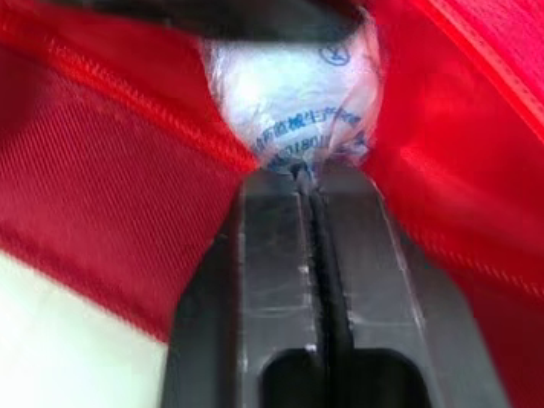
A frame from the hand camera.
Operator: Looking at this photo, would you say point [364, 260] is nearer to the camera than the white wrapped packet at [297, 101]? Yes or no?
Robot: yes
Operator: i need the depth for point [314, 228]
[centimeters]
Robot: Its depth is about 7.7 centimeters.
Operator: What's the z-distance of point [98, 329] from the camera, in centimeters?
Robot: Approximately 10.3 centimeters.
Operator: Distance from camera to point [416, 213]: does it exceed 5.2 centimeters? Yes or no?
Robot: yes
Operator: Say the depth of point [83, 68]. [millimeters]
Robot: It's about 110 millimeters away.
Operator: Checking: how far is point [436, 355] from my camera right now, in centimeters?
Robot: That's 6.0 centimeters.
